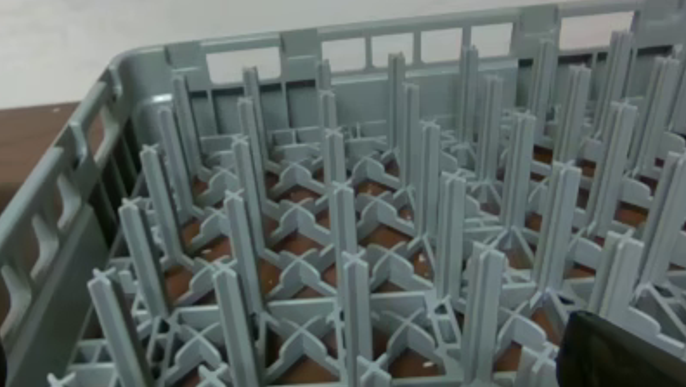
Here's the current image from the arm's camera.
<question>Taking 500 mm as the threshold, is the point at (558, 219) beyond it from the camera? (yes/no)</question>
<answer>No</answer>
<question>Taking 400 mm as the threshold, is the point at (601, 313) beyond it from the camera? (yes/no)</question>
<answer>No</answer>
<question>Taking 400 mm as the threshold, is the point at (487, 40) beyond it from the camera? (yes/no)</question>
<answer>Yes</answer>
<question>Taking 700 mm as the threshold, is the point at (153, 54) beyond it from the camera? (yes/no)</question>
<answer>No</answer>
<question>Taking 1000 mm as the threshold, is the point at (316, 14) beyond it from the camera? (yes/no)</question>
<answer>No</answer>
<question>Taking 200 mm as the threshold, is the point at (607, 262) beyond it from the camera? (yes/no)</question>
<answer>Yes</answer>
